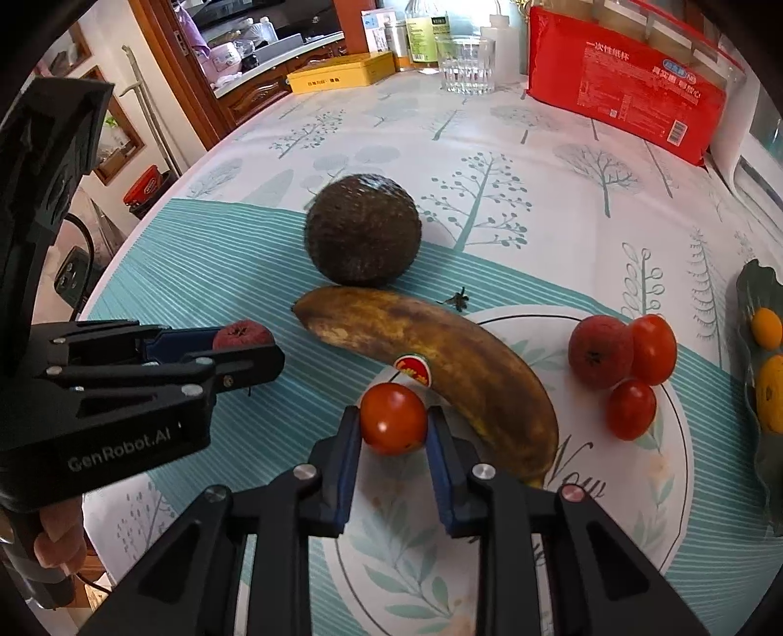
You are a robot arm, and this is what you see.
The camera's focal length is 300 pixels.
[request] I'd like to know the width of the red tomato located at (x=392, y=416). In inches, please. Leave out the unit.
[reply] 1
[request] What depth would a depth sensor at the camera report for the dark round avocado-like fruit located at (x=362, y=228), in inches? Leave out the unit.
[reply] 5
